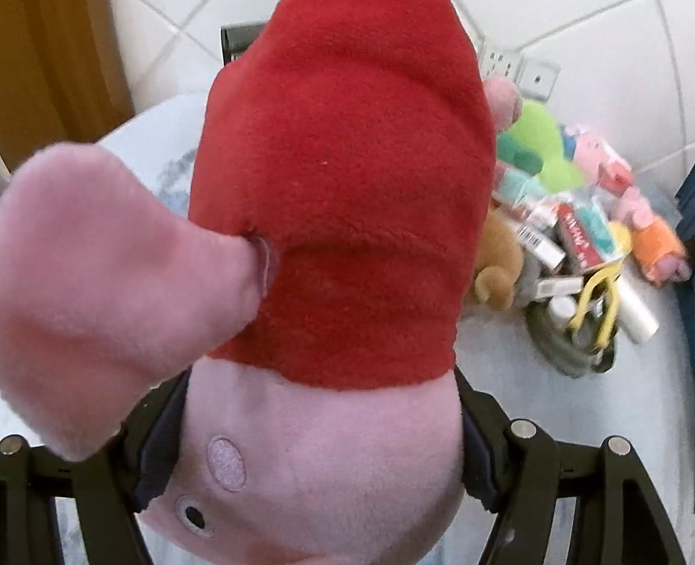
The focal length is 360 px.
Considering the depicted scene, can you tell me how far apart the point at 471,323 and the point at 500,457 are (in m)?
0.34

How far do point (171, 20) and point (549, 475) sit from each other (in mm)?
803

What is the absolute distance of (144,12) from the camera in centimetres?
48.8

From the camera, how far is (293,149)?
0.07 meters

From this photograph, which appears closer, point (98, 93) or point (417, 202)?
point (417, 202)

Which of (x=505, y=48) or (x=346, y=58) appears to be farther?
(x=505, y=48)

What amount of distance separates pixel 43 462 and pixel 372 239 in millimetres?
93

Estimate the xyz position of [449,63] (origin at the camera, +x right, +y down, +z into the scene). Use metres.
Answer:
(0.025, -0.050, 0.071)

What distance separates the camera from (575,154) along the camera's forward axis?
0.55 m

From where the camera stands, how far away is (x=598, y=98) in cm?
55.7

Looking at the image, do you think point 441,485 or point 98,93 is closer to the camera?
point 441,485

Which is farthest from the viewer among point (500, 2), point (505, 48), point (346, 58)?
point (505, 48)

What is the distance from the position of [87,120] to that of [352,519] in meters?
0.86

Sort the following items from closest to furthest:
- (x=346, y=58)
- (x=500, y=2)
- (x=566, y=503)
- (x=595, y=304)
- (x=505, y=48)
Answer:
1. (x=346, y=58)
2. (x=566, y=503)
3. (x=595, y=304)
4. (x=500, y=2)
5. (x=505, y=48)

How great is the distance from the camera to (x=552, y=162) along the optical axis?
448mm

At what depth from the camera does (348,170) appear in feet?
0.23

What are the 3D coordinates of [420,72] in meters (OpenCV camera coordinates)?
(0.017, -0.046, 0.070)

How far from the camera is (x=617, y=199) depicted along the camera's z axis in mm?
605

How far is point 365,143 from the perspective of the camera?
69mm

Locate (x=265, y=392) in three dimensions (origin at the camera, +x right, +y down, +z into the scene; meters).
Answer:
(-0.017, 0.024, 0.076)

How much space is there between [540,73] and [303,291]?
728 mm

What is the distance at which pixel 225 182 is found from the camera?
0.08 m

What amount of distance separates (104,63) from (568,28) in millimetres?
901
